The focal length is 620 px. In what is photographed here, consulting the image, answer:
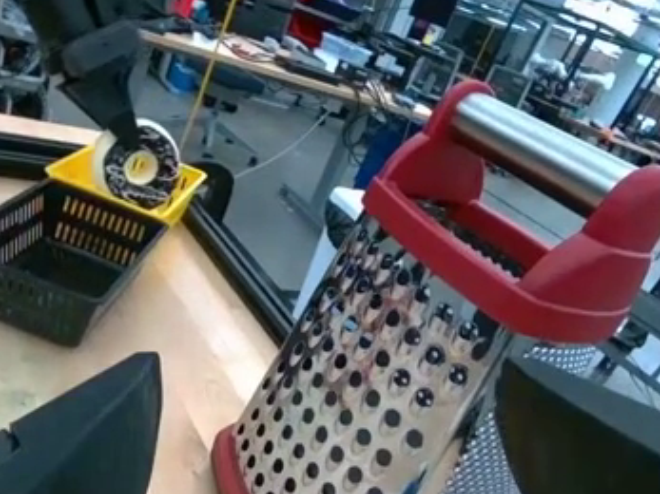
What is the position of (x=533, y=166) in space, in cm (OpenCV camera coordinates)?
(8.0, -3.2, 25.7)

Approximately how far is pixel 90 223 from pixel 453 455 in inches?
14.65

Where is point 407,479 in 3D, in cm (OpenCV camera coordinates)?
(3.2, 9.8, 25.8)

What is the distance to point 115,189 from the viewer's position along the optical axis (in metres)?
0.51

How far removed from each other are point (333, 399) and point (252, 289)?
28.6 cm

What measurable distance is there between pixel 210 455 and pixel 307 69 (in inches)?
93.47

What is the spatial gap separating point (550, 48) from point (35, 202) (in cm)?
507.8

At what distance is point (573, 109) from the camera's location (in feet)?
15.81

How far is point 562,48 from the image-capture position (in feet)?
16.18

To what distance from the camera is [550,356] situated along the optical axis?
24.3cm

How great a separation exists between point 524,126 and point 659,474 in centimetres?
21.6

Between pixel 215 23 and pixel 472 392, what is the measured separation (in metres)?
2.58

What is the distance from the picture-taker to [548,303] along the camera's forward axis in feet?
0.75

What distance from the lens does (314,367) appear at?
30.0 centimetres

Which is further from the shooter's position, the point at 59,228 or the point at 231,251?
the point at 231,251

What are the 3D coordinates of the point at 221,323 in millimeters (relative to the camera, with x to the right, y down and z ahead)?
(-92, 65, 507)

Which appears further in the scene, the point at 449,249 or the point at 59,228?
the point at 59,228

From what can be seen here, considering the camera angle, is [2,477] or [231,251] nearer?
[2,477]

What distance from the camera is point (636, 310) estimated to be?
239.9cm

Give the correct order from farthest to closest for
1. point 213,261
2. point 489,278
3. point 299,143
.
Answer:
point 299,143 > point 213,261 > point 489,278

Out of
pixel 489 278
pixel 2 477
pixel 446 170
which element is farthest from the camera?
pixel 446 170

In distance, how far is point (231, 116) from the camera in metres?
4.05

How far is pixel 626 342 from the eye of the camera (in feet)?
9.06
